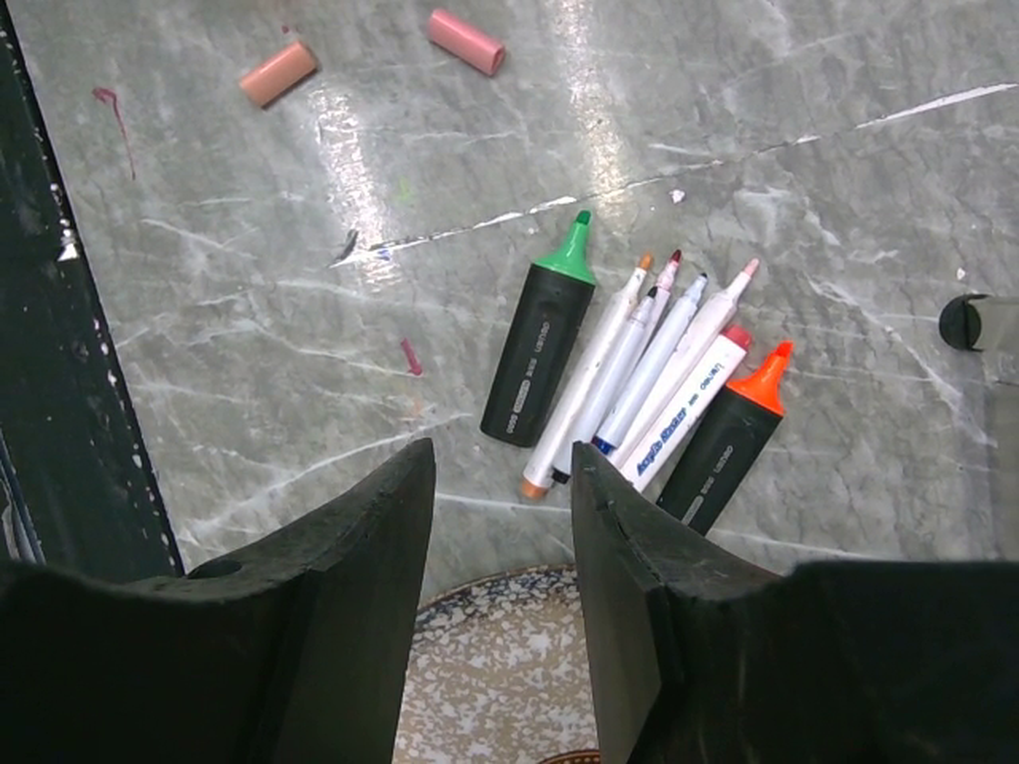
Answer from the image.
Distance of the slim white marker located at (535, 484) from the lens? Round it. I'd say 26 cm.
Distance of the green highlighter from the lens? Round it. I'd say 25 cm.
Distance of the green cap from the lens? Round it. I'd say 25 cm.
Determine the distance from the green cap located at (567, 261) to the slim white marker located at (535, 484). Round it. It comes to 9 cm.
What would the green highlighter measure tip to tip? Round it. close to 10 cm
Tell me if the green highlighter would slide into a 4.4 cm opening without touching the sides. Yes.
